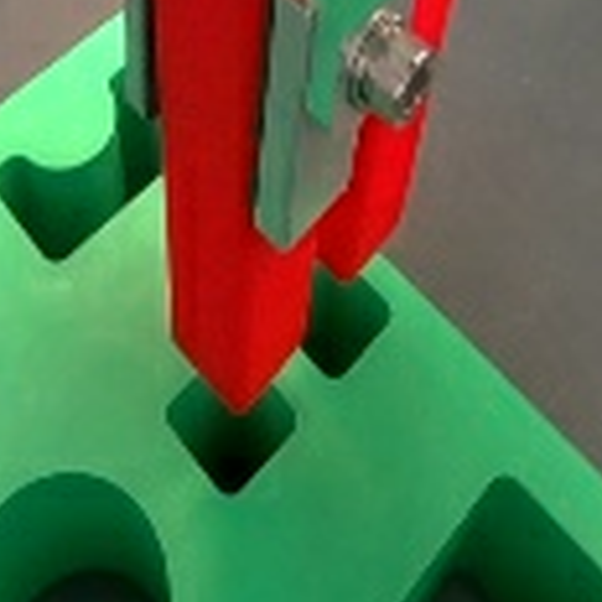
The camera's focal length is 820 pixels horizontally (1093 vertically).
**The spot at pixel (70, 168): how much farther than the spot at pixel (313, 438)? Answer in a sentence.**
The depth of the spot at pixel (70, 168) exceeds that of the spot at pixel (313, 438) by 3.6 cm.

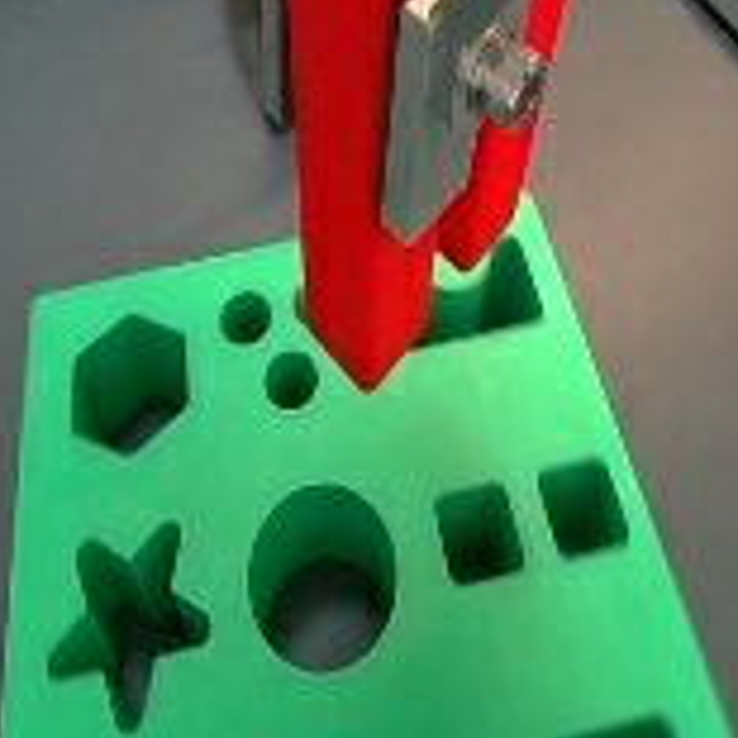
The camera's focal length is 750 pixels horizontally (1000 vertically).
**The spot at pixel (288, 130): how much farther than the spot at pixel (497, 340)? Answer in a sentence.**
The depth of the spot at pixel (288, 130) exceeds that of the spot at pixel (497, 340) by 12.9 cm.

